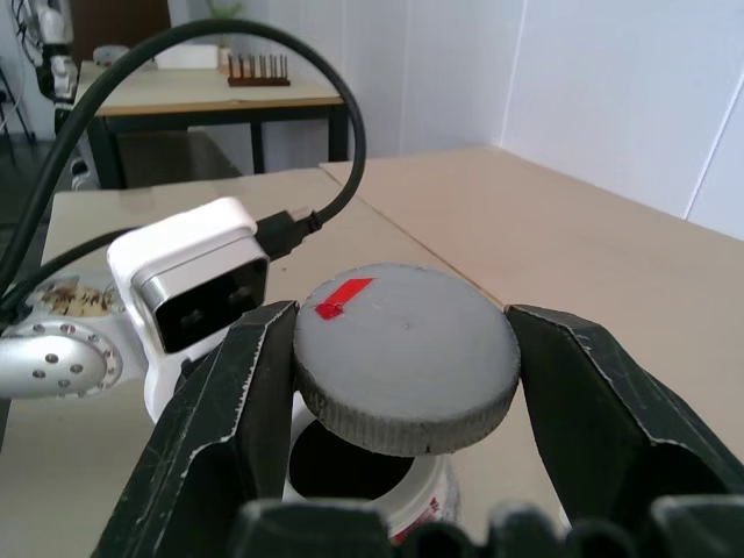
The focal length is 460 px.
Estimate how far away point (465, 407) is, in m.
0.08
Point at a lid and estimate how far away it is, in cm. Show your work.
Location: (405, 352)
Endpoints: (293, 345), (519, 377)
Apparent size = √((519 - 293)² + (377 - 345)²) = 228 px
Physical size ≈ 4.4 cm
Distance from the camera = focal length × physical size / apparent size = 460 × 4.4 / 228 = 8.9 cm
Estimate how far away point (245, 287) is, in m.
0.17
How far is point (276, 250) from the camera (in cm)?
19.2
